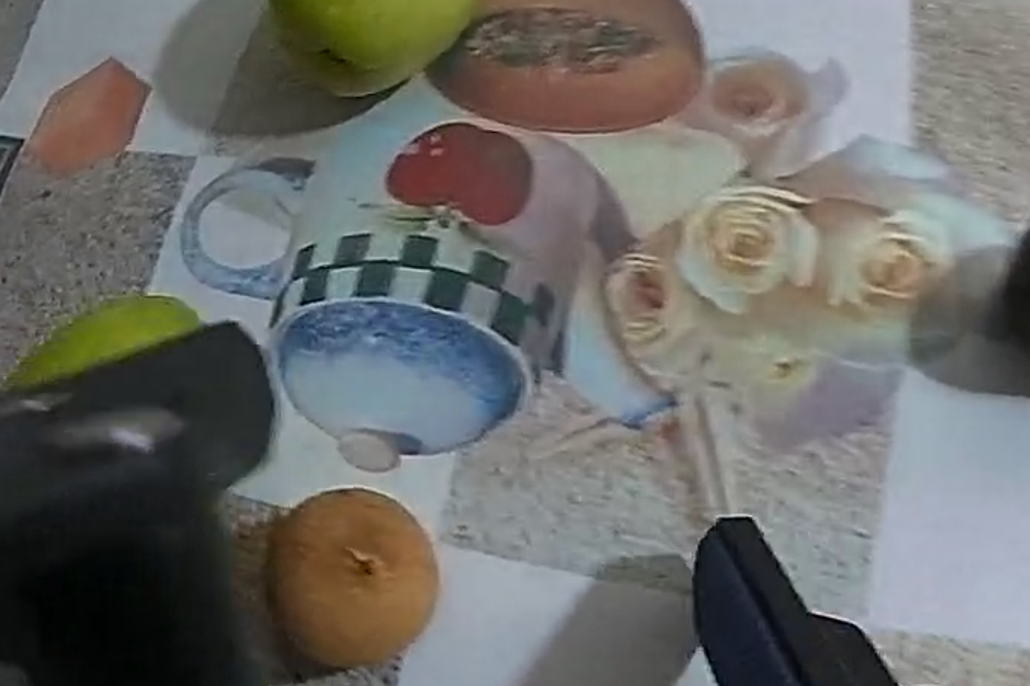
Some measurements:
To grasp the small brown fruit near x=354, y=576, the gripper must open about 23mm.
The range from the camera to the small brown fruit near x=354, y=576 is 119mm.
